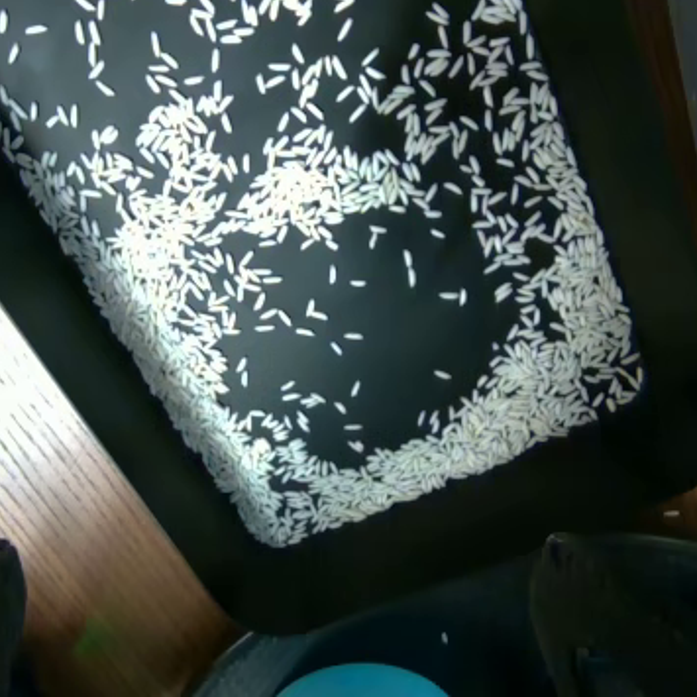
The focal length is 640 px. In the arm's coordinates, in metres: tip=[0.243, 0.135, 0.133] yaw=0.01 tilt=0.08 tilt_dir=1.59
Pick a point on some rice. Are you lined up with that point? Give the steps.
Rice: pixel (332, 246)
Going straight down, the gripper lands at: (280, 295)
Error right in the image ≈ 0.018 m
Error up in the image ≈ 0.018 m
Image right, in the arm's axes = (cos(yaw), sin(yaw)) = (cos(0.01), sin(0.01)) = (1.000, 0.010)
Image up, in the arm's axes = (-sin(yaw), cos(yaw)) = (-0.010, 1.000)
Move = error right · image right + error up · image up = 0.018 · (1.000, 0.010) + 0.018 · (-0.010, 1.000) = (0.018, 0.018) m
Target = tip + move = (0.243, 0.135) + (0.018, 0.018) = (0.261, 0.153) m
Length of the move = √(0.018² + 0.018²) = 0.025 m
Lined up (within 0.02 m)? 0.025 ≥ 0.02, so no
